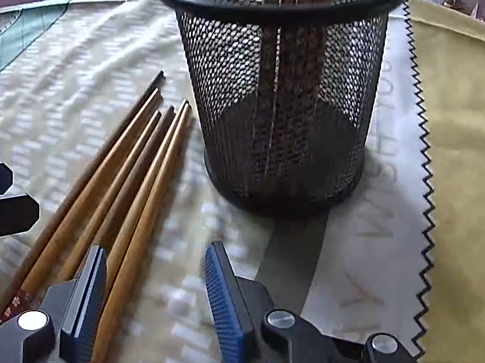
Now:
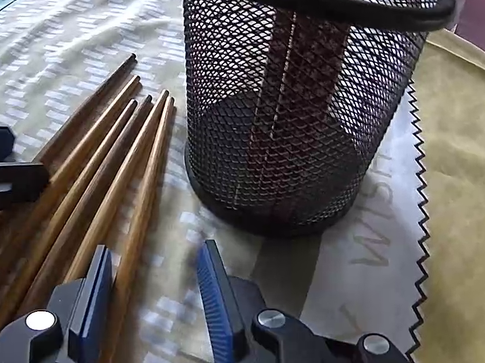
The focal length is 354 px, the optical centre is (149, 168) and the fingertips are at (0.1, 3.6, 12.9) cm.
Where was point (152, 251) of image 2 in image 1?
[179, 238]
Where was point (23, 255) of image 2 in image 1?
[66, 250]
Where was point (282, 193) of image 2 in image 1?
[286, 179]
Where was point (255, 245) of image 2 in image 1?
[268, 227]
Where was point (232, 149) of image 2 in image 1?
[238, 146]
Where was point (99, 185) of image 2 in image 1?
[131, 186]
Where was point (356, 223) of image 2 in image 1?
[362, 201]
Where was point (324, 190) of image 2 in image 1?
[324, 171]
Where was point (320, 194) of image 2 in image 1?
[322, 175]
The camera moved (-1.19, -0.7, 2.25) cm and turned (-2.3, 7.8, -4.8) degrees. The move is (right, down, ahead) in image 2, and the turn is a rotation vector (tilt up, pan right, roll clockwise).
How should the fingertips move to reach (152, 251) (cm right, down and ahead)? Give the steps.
In image 1: (179, 238)
Lens distortion: small
Without the rotation = (179, 238) rotated by (2.3, -7.8, 4.8) degrees = (125, 223)
Disparity in y = 223 - 251 = -28 px
Pixels from centre = 223 - 168 = 55 px
Depth = (focal length * move down - pixels from centre * move ahead) / disparity = (354 * (-0.7) - 55 * 2.25) / (-28) = (-247.8 - 123.75) / (-28) = -371.55 / (-28) = 13.3 cm
Right of the camera = (x - centre x) * depth / focal length = (152 - 149) * 13.3 / 354 = 0.1 cm
Down from the camera = (y - centre y) * depth / focal length = (251 - 168) * 13.3 / 354 = 3.1 cm
Offset = (right, down, depth) - fingertips = (0.1, 3.1, 13.3) - (0.1, 3.6, 12.9) = (0.0, -0.5, 0.4) cm
If I closed now, would that point be between the fingertips? yes
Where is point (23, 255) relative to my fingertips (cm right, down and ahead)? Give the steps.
In image 1: (66, 250)
Lens distortion: too large to triangulate
Depth ≈ 13.3 cm
Right of the camera ≈ -5.1 cm
Down from the camera ≈ 3.5 cm
Offset = (right, down, depth) - fingertips = (-5.1, 3.5, 13.3) - (0.1, 3.6, 12.9) = (-5.2, -0.1, 0.4) cm
If I closed now, would that point be between the fingertips? no
